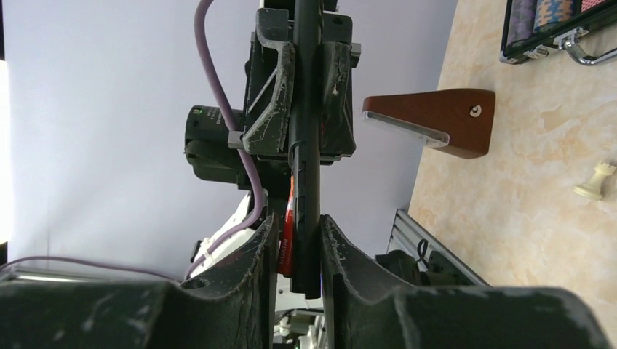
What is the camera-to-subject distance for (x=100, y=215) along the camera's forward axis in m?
0.744

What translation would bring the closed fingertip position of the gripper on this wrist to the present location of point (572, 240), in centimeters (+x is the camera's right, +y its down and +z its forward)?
(29.3, 4.9, 19.1)

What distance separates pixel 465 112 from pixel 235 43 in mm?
486

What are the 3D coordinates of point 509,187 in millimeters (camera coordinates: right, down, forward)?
(285, 16, 443)

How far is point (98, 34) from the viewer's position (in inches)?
25.85

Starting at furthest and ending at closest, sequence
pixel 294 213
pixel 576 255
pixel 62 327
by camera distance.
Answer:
pixel 576 255 → pixel 294 213 → pixel 62 327

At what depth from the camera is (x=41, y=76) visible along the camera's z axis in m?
0.667

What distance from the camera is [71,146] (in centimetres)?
70.4

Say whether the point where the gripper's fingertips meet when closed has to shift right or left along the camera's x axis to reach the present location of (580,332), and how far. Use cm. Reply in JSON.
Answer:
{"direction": "right", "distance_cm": 3.1}

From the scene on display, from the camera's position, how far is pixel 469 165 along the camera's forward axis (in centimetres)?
54.0

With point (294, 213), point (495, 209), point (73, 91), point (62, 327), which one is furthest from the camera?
point (73, 91)

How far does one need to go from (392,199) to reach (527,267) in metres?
0.415

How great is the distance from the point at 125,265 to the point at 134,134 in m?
0.330

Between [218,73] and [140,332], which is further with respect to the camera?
[218,73]

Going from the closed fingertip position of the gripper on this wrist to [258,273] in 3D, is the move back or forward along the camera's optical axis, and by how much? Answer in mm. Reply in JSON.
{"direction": "back", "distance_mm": 62}

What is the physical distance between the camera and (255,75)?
19.6 cm

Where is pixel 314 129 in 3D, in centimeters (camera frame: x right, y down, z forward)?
(0.3, -2.0, 13.4)

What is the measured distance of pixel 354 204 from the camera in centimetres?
79.4

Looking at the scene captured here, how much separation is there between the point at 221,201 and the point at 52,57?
469 millimetres

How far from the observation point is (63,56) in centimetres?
66.1

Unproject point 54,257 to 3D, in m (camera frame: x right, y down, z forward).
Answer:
(-0.621, 0.197, 0.759)

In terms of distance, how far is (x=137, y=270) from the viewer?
2.568ft

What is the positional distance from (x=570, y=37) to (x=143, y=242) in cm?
87.1

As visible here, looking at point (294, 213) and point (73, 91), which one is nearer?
point (294, 213)

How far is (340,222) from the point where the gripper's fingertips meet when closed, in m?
0.666

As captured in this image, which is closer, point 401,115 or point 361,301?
point 361,301

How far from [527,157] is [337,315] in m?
0.446
